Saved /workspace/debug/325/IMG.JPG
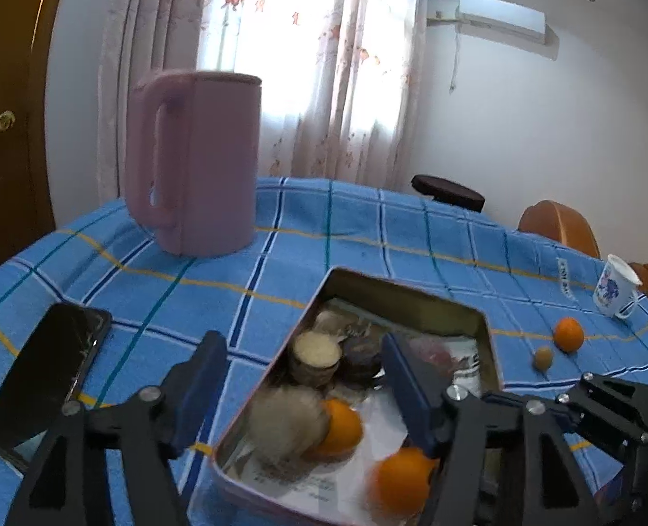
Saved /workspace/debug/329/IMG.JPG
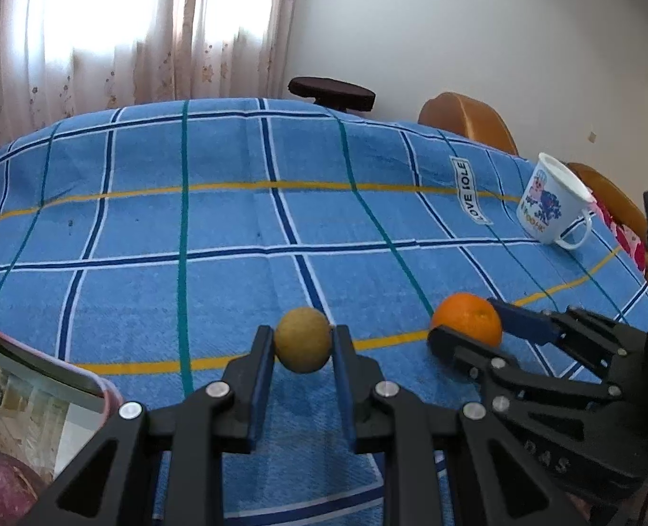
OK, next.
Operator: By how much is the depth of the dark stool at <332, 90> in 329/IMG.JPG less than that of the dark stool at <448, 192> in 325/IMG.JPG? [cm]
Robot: 30.6 cm.
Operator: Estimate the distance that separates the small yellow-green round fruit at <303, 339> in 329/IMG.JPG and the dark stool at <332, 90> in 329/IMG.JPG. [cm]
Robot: 190.9 cm.
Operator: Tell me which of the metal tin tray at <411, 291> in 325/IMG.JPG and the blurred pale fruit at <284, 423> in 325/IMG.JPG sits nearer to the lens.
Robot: The blurred pale fruit.
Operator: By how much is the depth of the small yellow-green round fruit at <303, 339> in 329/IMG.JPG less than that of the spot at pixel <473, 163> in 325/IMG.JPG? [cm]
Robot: 210.6 cm.
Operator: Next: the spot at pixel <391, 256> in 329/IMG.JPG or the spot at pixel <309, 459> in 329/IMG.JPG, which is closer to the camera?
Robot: The spot at pixel <309, 459> in 329/IMG.JPG.
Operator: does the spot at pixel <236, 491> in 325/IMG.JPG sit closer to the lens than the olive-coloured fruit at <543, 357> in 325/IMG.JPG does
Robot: Yes.
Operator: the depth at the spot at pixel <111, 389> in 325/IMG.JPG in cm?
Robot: 14.5 cm.
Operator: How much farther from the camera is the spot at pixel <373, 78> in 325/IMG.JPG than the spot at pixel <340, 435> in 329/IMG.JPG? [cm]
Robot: 149.2 cm.
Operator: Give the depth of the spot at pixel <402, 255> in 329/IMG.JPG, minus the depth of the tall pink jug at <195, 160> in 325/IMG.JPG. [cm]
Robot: -4.7 cm.
